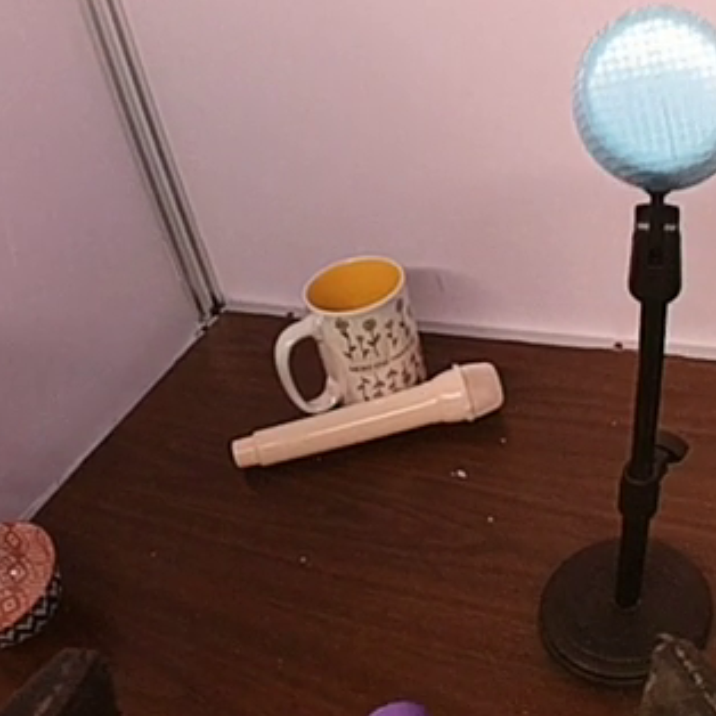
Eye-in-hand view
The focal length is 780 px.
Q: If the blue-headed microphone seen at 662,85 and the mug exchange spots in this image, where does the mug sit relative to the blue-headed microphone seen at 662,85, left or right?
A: right
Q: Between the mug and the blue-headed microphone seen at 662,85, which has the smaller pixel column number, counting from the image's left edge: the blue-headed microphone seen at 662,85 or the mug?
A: the mug
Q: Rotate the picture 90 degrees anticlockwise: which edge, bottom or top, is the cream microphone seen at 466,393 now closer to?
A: top
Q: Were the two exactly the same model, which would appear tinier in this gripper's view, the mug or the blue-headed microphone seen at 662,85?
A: the mug
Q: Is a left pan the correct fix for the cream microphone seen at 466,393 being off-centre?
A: no
